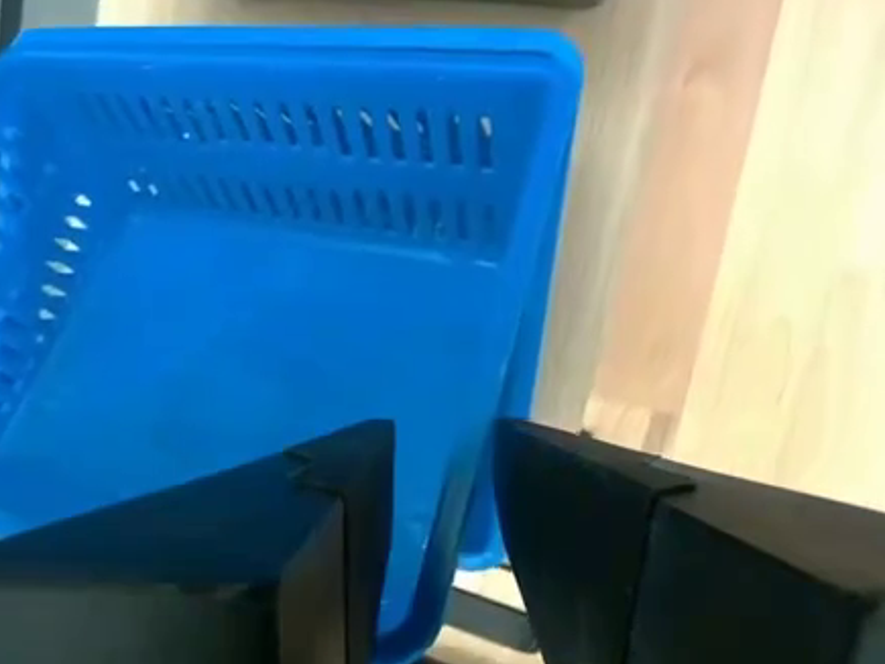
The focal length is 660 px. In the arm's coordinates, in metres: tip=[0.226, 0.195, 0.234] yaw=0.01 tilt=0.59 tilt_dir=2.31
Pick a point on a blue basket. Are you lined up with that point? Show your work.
Blue basket: pixel (192, 259)
Where the gripper would land: (603, 408)
Error right in the picture ~ -0.140 m
Error up in the picture ~ 0.062 m
Picture right, in the arm's axes = (cos(yaw), sin(yaw)) = (cos(0.01), sin(0.01)) = (1.000, 0.010)
Picture up, in the arm's axes = (-sin(yaw), cos(yaw)) = (-0.010, 1.000)
Move = error right * picture right + error up * picture up = -0.140 * (1.000, 0.010) + 0.062 * (-0.010, 1.000) = (-0.141, 0.061) m
Target = tip + move = (0.226, 0.195) + (-0.141, 0.061) = (0.085, 0.256) m
Length of the move = sqrt((-0.141)**2 + 0.061**2) = 0.154 m
Lined up (within 0.02 m)? 0.154 >= 0.02, so no
